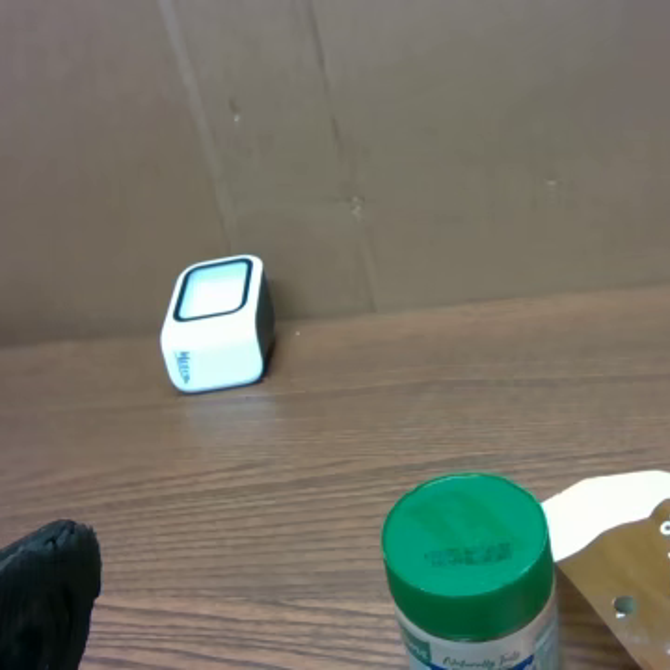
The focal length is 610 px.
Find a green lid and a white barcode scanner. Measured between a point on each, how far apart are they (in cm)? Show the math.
Green lid: pixel (471, 574), depth ≈ 21.4 cm
White barcode scanner: pixel (218, 324), depth ≈ 54.2 cm
Difference across the image ≈ 20.4 cm
Depth difference = 54.2 − 21.4 = 32.8 cm
Total distance = √(difference across the image² + depth difference²) = √(20.4² + 32.8²) = 38.6 cm
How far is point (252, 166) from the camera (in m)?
0.61
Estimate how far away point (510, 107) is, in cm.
53.7
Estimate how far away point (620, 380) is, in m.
0.45
